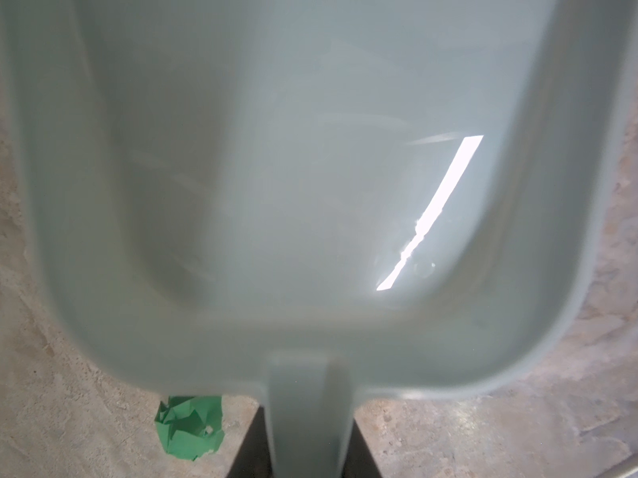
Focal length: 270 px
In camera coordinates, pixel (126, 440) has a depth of 17.3 cm.
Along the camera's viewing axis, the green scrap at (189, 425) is 14.0 cm out.
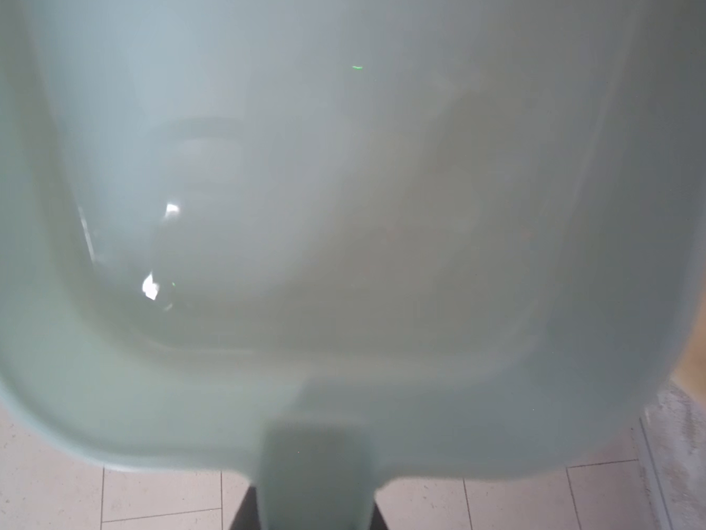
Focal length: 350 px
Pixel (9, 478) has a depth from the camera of 30.0 cm.
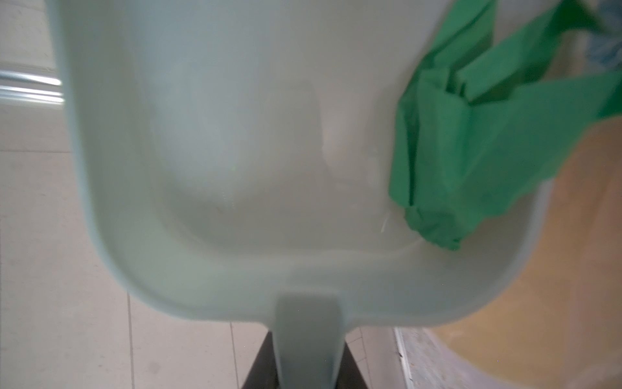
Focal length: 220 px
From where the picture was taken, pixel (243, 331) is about 35.3 cm away.
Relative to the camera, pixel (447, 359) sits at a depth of 33.9 cm.
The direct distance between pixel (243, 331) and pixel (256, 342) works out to 2.8 cm.
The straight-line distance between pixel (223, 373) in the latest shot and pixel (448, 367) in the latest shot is 34.9 cm.
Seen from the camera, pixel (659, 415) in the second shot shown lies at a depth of 38.3 cm.
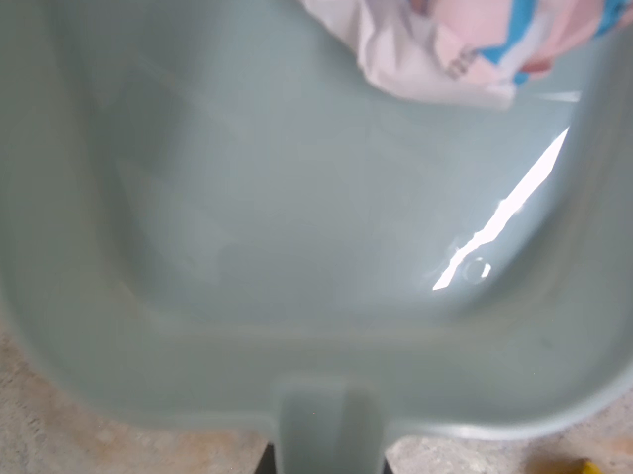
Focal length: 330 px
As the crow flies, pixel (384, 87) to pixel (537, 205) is 4.4 cm.
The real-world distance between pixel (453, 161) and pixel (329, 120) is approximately 2.8 cm.
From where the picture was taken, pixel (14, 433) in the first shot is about 18.1 cm away.
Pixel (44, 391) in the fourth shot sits 10.5 cm from the camera.
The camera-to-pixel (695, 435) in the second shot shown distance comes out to 35.5 cm.
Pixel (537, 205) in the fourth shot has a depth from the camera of 7.7 cm.
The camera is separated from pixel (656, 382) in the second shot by 8.9 cm.
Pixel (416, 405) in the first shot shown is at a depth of 14.5 cm.
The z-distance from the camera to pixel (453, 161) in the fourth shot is 7.2 cm.
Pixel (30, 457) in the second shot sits 30.9 cm from the camera.
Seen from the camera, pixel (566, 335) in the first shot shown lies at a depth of 12.5 cm.
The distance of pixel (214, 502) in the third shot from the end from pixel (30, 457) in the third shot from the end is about 19.3 cm.
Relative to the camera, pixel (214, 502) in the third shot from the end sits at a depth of 34.0 cm.
